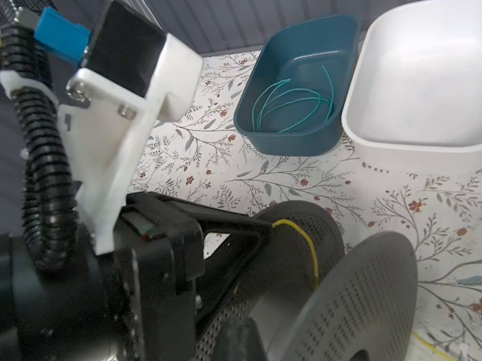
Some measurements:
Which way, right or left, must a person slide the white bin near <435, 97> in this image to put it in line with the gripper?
Left

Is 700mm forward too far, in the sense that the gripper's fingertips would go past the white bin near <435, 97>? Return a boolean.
True

